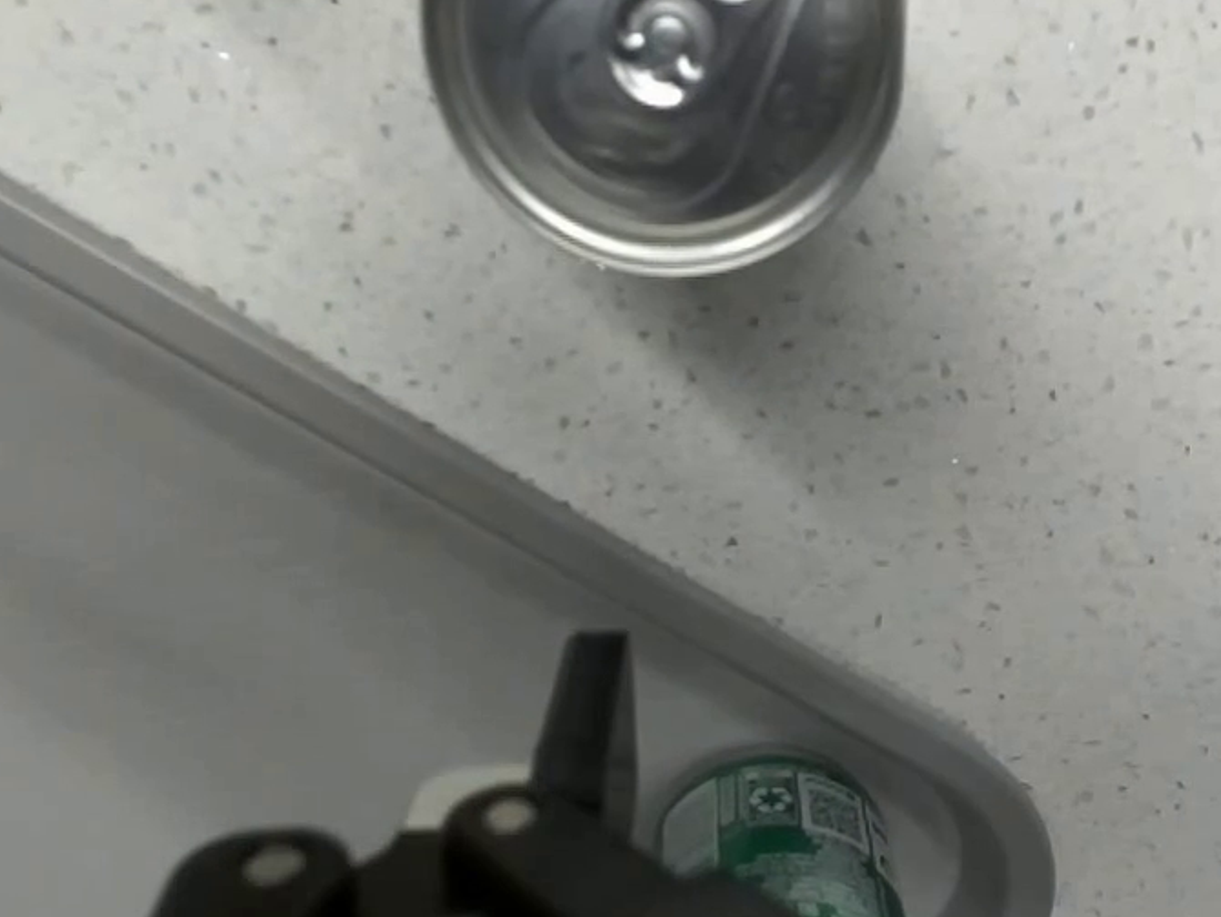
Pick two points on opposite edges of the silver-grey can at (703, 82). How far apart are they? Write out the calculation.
Real size ≈ 5.2 cm
Edges: (434, 82), (899, 82)
Size in pixels = 899 - 434 = 465 px
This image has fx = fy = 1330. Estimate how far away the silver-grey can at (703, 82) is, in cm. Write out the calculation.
Distance from the camera = focal length × real size / size in pixels = 1330 × 5.2 / 465 = 14.9 cm
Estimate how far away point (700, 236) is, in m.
0.16
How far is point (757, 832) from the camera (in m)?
0.28
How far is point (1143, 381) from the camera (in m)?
0.28
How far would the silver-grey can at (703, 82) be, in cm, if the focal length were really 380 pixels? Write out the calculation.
Distance from the camera = focal length × real size / size in pixels = 380 × 5.2 / 465 = 4.2 cm
